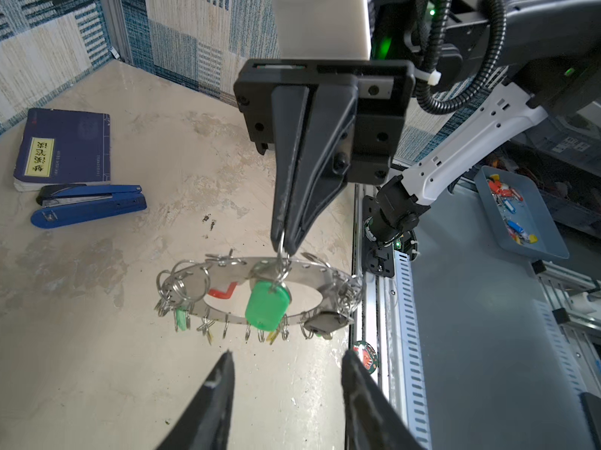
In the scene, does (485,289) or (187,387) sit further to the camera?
(485,289)

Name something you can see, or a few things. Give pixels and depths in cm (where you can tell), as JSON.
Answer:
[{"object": "silver split ring", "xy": [282, 262]}, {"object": "blue tray", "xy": [539, 252], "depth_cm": 68.8}, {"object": "flat grey metal keyring", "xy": [325, 280]}]

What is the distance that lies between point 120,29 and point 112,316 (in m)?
0.704

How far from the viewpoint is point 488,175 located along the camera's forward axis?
0.831 metres

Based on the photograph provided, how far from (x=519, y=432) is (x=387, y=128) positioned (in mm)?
583

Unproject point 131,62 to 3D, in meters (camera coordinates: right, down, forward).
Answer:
(-0.496, -0.445, 0.699)

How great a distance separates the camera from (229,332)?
1.289ft

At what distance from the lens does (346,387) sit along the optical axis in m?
0.090

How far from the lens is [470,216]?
749 mm

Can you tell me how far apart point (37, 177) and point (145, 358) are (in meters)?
0.343

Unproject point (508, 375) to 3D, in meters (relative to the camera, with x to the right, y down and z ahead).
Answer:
(0.396, 0.268, 0.514)

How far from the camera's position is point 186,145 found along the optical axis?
56.3 centimetres

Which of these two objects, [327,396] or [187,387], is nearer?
[187,387]

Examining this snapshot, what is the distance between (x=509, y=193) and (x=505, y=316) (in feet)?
1.359

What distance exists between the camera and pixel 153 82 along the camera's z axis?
640 mm

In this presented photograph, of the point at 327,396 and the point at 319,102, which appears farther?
the point at 327,396

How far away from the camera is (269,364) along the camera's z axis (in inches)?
15.29

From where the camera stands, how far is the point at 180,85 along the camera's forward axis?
2.192 ft
